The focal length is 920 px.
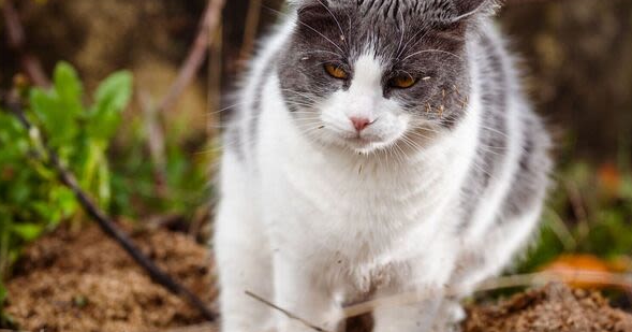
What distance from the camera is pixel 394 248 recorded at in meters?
2.02

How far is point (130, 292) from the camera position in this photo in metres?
2.55

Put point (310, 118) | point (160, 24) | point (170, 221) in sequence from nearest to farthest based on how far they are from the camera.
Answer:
point (310, 118) < point (170, 221) < point (160, 24)

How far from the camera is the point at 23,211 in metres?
2.67

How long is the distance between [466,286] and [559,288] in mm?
297

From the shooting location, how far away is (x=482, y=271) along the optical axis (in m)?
2.45

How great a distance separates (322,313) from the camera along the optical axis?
2156 mm

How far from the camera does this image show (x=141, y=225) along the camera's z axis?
9.60ft

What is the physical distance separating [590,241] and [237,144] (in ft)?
4.50

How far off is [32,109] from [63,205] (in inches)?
14.7

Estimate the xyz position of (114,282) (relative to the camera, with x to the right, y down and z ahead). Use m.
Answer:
(-0.53, 0.31, 2.57)

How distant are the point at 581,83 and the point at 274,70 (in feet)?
6.76

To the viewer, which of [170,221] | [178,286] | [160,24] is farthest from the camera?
[160,24]

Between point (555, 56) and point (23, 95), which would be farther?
point (555, 56)

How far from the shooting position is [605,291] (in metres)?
2.66

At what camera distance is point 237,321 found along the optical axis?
2404 millimetres

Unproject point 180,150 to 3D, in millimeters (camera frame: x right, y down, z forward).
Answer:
(-499, -58, 3545)

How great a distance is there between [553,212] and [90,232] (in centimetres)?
152

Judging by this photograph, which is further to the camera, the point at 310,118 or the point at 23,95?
the point at 23,95

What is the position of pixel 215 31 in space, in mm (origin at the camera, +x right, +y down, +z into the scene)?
(-390, -527, 3680)

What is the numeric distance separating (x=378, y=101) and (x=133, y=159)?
164cm

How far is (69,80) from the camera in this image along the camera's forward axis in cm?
263

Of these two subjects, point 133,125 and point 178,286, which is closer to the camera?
point 178,286
